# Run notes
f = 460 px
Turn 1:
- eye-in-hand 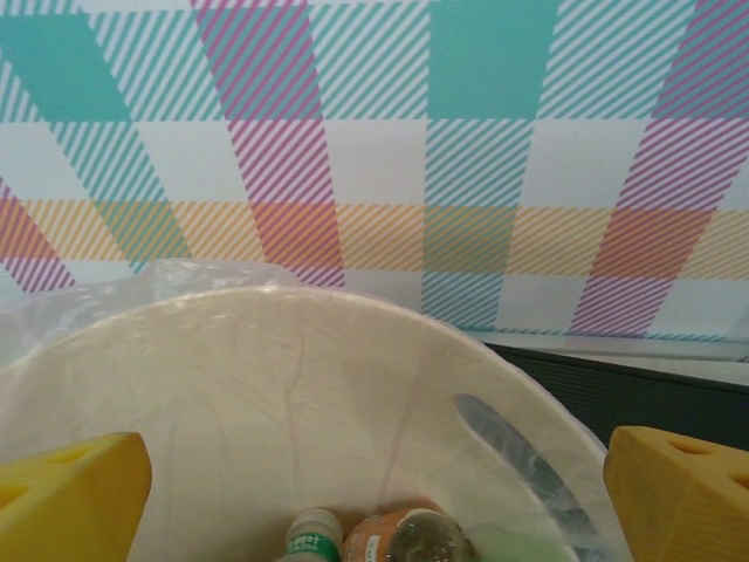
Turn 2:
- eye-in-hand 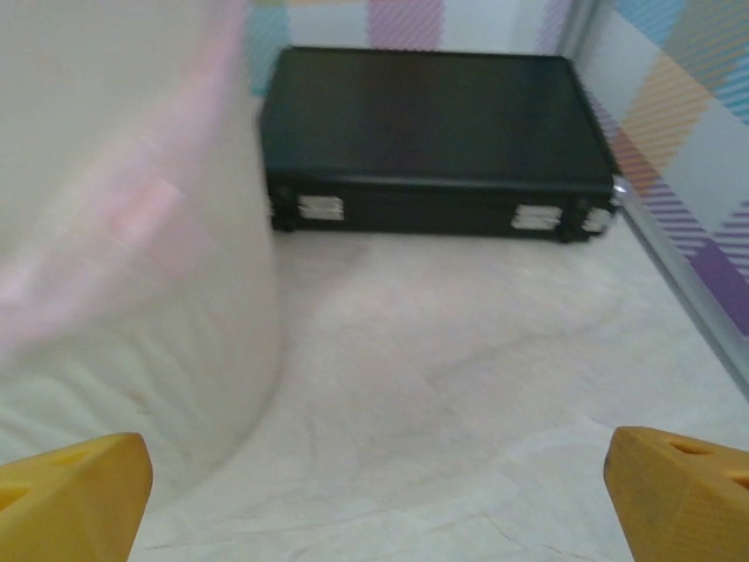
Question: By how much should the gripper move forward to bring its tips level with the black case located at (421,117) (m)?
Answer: Roughly 0.341 meters ahead of the tips.

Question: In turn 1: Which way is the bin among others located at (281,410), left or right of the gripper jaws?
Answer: I'm going with left.

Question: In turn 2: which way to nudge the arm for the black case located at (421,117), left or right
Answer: Confirmed: right.

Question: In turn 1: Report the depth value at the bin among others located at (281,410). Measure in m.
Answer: Approximately 0.252 meters.

